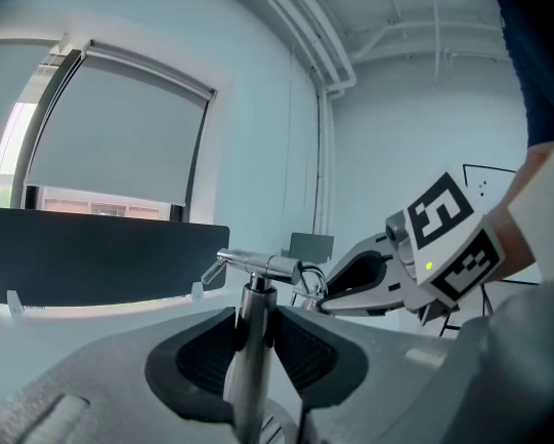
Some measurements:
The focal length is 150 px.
(1) How far back from the lens is the surface at (x=197, y=204)?
(A) 0.661 m
(B) 1.102 m
(C) 1.837 m
(D) 3.063 m
Solution: (A) 0.661 m
(2) The upright post at (x=250, y=353) is how far from the surface at (x=224, y=119)?
(A) 0.805 m
(B) 1.289 m
Solution: (A) 0.805 m
(3) in the picture how much farther away the surface at (x=177, y=275) is than the upright post at (x=250, y=353)
(A) 0.052 m
(B) 0.094 m
(C) 0.169 m
(D) 0.304 m
Solution: (D) 0.304 m
(4) How far into the scene is the surface at (x=288, y=185), counting from the camera?
(A) 0.550 m
(B) 1.050 m
Solution: (B) 1.050 m
(5) The surface at (x=224, y=119) — depth?
(A) 0.617 m
(B) 0.303 m
(C) 0.149 m
Solution: (A) 0.617 m
(6) Compute the depth of the surface at (x=393, y=211) in camera coordinates.
(A) 5.274 m
(B) 1.345 m
(C) 10.441 m
(D) 2.663 m
Solution: (B) 1.345 m
(7) in the picture how much farther away the surface at (x=392, y=201) is than the surface at (x=174, y=316)
(A) 1.035 m
(B) 0.674 m
Solution: (A) 1.035 m
